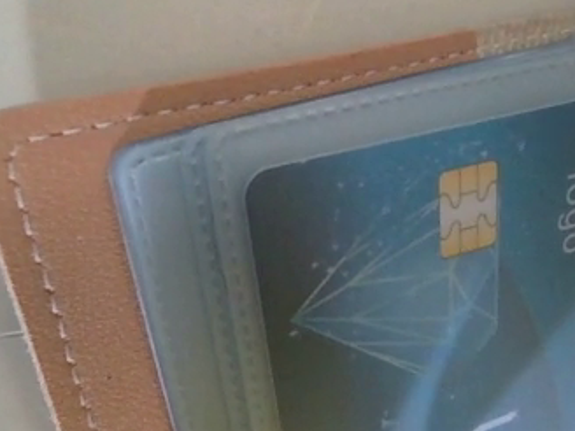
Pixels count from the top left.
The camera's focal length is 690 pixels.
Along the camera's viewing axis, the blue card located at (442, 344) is 8.9 cm out.
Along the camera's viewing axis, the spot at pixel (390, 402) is 8.8 cm out.
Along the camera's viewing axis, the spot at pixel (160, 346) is 7.7 cm out.
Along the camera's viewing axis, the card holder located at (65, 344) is 7.6 cm out.
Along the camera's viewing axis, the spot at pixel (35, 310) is 7.4 cm out.
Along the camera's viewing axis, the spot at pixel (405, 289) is 8.5 cm out.
